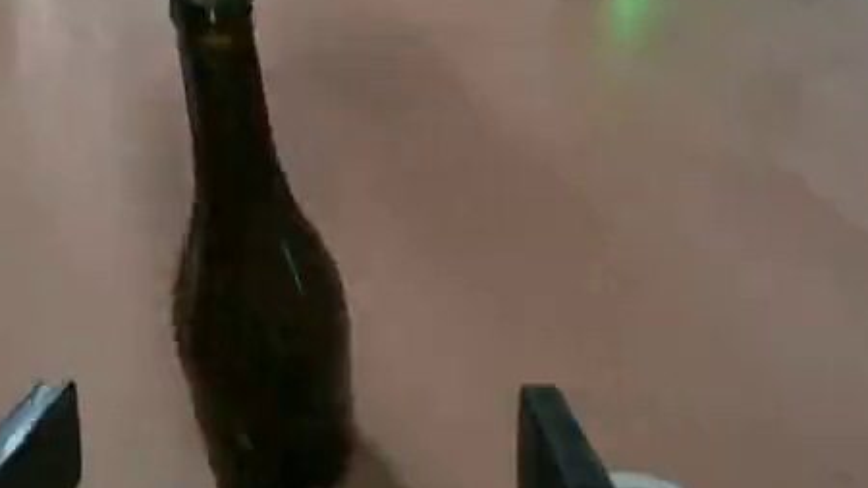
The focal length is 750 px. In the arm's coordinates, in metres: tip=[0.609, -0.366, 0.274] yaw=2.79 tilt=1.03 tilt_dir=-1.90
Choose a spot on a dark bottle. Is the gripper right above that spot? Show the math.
Dark bottle: at (255, 294)
Where the gripper would land: below the image
Error right in the image ~ -0.039 m
Error up in the image ~ 0.135 m
Image right, in the arm's axes = (cos(yaw), sin(yaw)) = (cos(2.79), sin(2.79)) = (-0.939, 0.344)
Image up, in the arm's axes = (-sin(yaw), cos(yaw)) = (-0.344, -0.939)
Move = error right * image right + error up * image up = -0.039 * (-0.939, 0.344) + 0.135 * (-0.344, -0.939) = (-0.010, -0.140) m
New position = tip + move = (0.609, -0.366) + (-0.010, -0.140) = (0.599, -0.506) m
Length of the move = sqrt((-0.010)**2 + (-0.140)**2) = 0.140 m
Lined up (within 0.02 m)? 0.140 >= 0.02, so no
